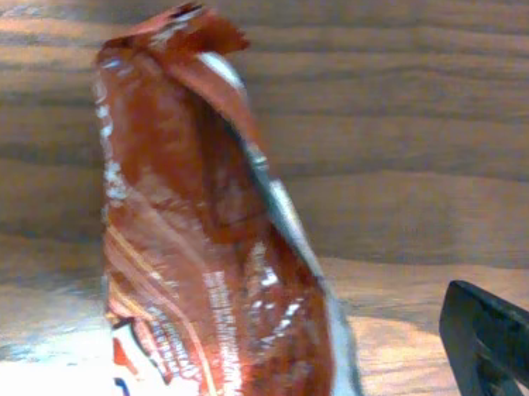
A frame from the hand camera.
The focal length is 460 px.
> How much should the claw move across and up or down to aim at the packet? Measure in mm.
right: 8 mm, then down: 1 mm
